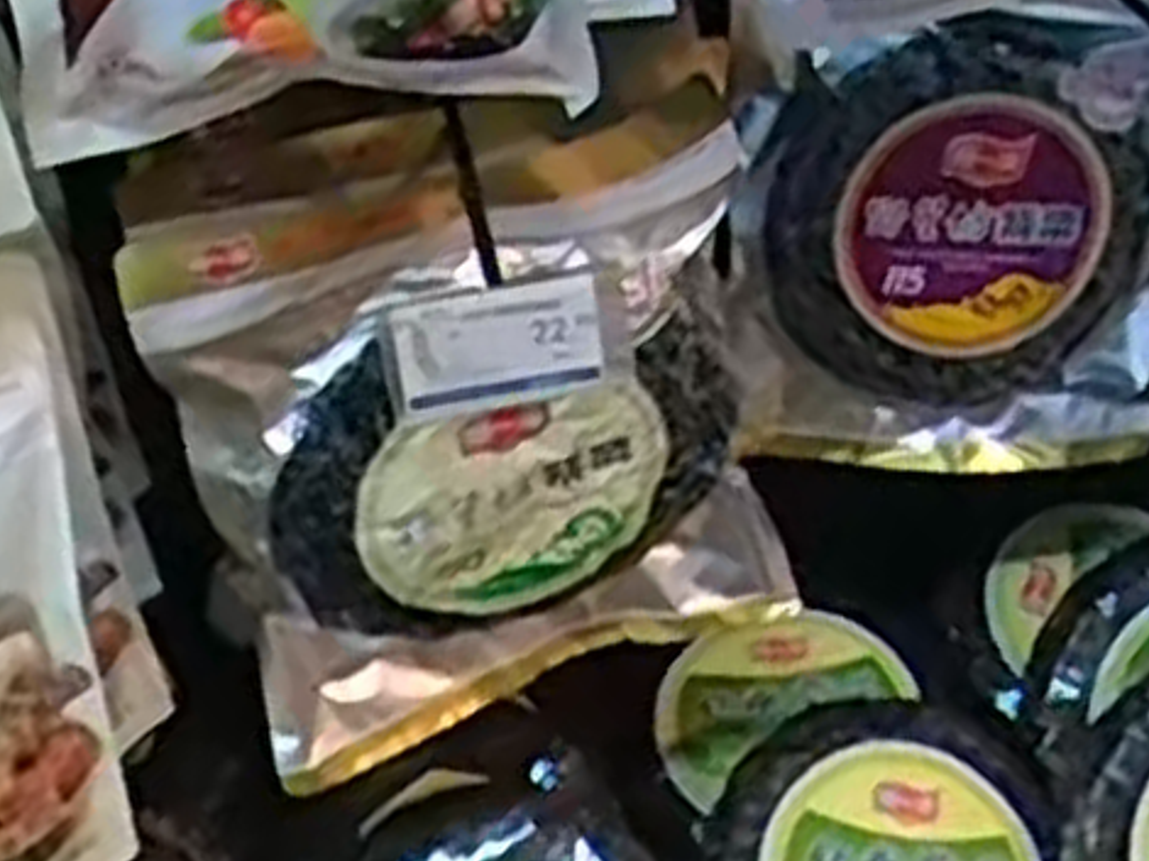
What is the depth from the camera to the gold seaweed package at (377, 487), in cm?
81.6
